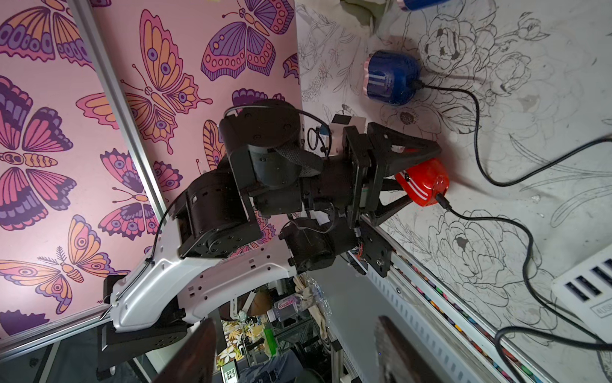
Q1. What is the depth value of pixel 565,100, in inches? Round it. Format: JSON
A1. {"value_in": 8}

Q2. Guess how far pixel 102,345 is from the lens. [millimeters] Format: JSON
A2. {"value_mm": 303}

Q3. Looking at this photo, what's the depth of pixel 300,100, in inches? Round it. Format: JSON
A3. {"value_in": 28}

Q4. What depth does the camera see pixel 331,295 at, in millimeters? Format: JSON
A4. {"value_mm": 791}

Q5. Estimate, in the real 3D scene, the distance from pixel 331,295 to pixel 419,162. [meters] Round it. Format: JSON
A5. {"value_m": 0.62}

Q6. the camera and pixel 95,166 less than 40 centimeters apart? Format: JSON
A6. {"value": false}

